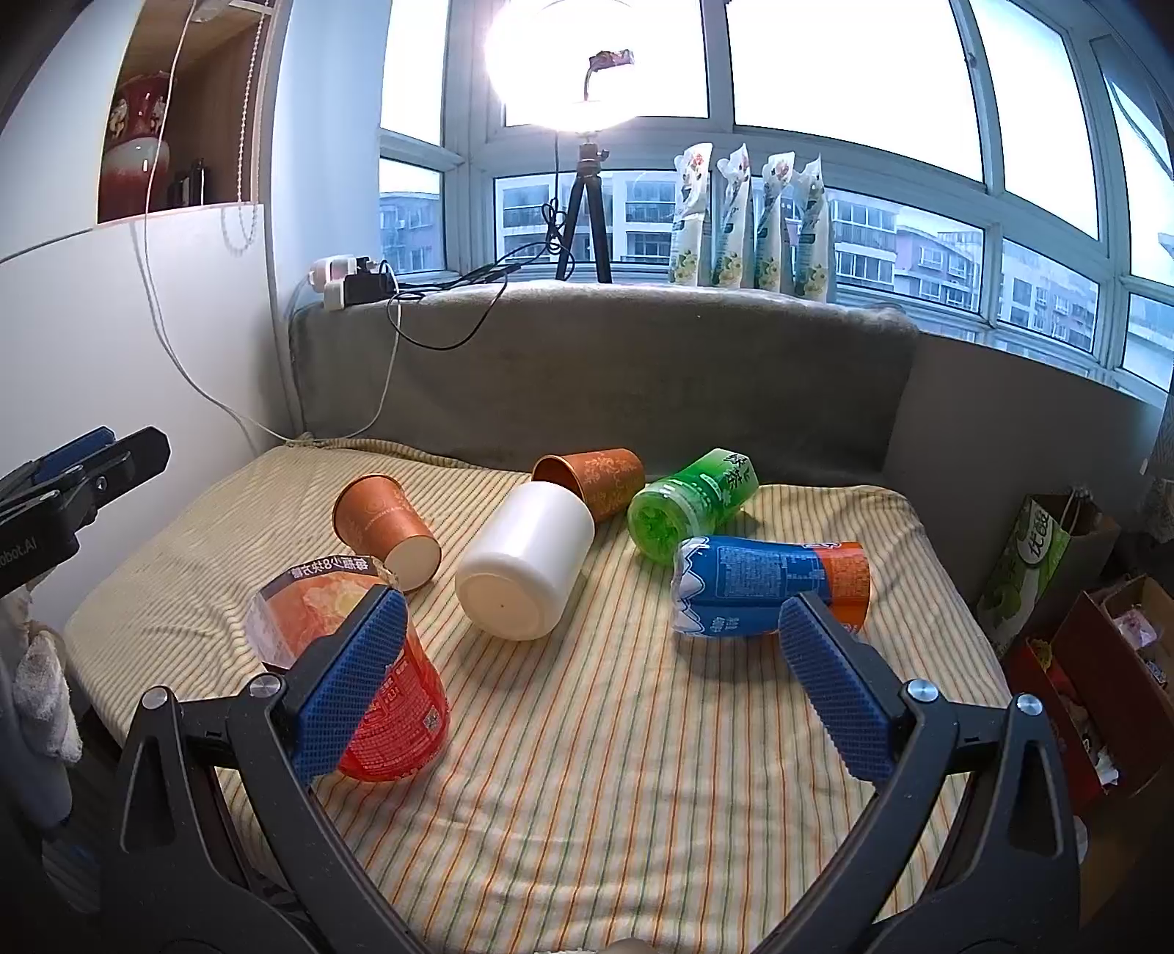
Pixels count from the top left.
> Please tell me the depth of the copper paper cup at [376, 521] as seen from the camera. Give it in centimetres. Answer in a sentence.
In camera coordinates, the copper paper cup at [376, 521] has a depth of 30.7 centimetres.
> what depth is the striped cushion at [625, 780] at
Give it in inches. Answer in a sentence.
Along the camera's viewing axis, the striped cushion at [625, 780] is 7.2 inches out.
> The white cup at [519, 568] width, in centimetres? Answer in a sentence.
The white cup at [519, 568] is approximately 6.8 centimetres in width.
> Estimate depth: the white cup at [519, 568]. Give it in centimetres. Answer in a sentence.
From the lens, the white cup at [519, 568] is about 25.0 centimetres away.
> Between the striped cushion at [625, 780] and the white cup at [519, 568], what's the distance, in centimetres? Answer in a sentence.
Taking depth into account, the striped cushion at [625, 780] and the white cup at [519, 568] are 13.1 centimetres apart.
